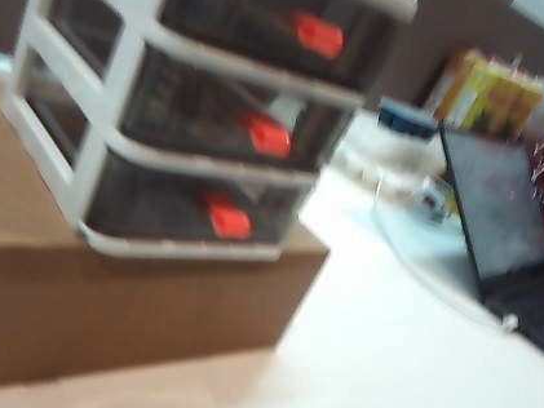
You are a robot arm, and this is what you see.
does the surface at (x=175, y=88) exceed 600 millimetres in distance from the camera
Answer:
No
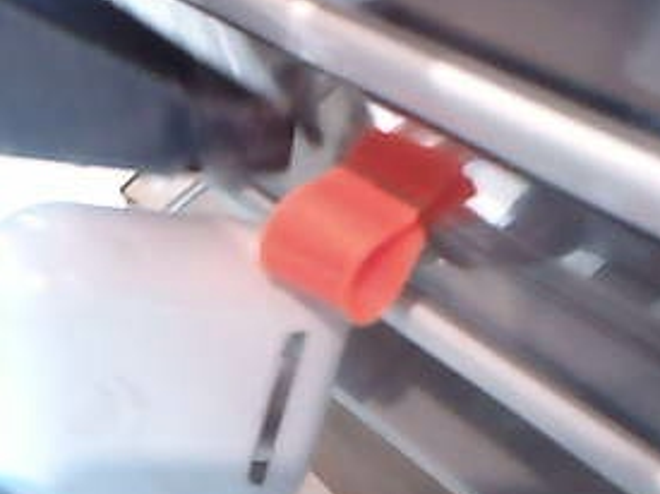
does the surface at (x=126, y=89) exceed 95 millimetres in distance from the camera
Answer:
Yes
